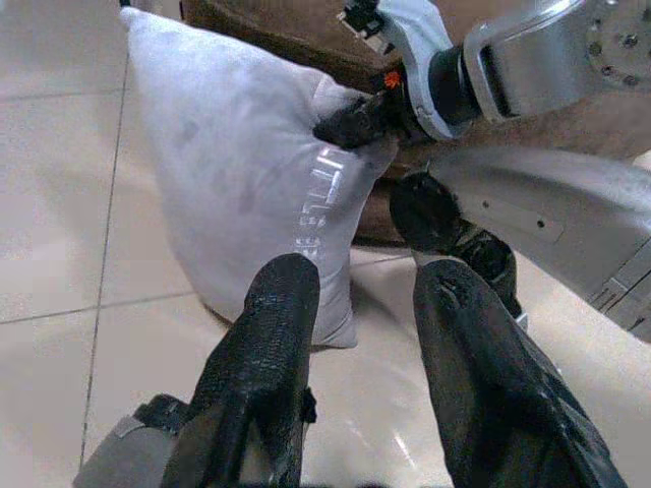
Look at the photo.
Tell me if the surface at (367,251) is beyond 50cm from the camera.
yes
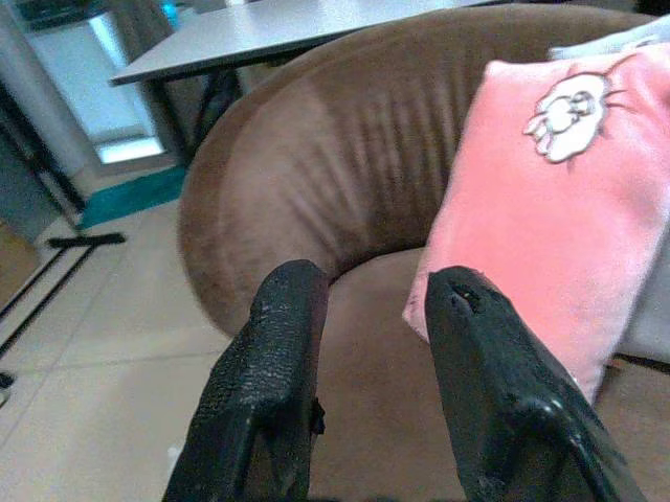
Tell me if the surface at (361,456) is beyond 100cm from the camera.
no
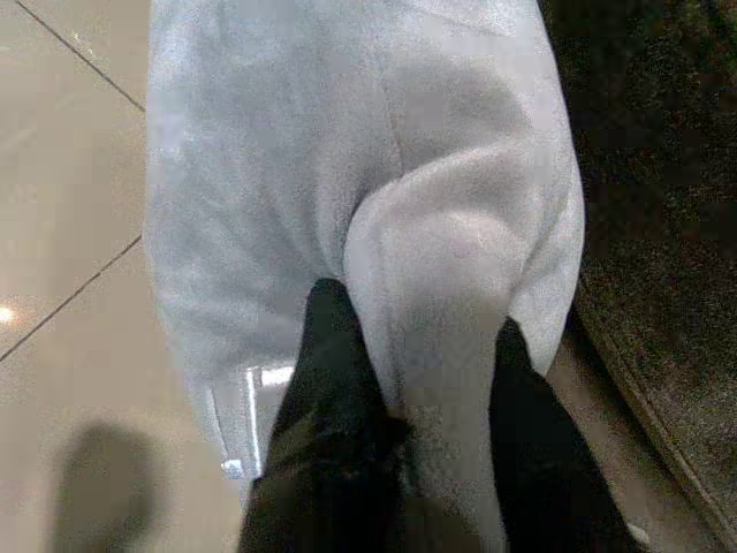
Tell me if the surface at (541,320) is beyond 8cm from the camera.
yes
